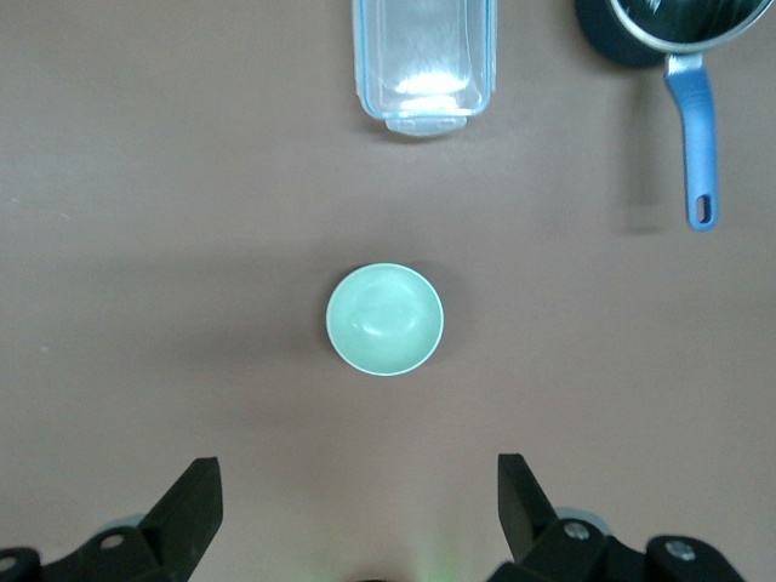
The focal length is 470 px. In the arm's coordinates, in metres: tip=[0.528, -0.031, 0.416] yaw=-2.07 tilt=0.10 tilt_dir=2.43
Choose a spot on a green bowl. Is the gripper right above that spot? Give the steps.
Green bowl: at (383, 314)
Where the gripper would land: (385, 272)
Gap right in the picture: about -0.003 m
Gap up in the picture: about -0.053 m
Picture right, in the arm's axes = (cos(yaw), sin(yaw)) = (cos(-2.07), sin(-2.07)) = (-0.479, -0.878)
Picture up, in the arm's axes = (-sin(yaw), cos(yaw)) = (0.878, -0.479)
Move = gap right * picture right + gap up * picture up = -0.003 * (-0.479, -0.878) + (-0.053) * (0.878, -0.479) = (-0.045, 0.028) m
Goal = tip + move = (0.528, -0.031) + (-0.045, 0.028) = (0.483, -0.003) m
Distance to move = sqrt((-0.045)^2 + 0.028^2) = 0.053 m
Lined up (within 0.02 m)? 0.053 >= 0.02, so no
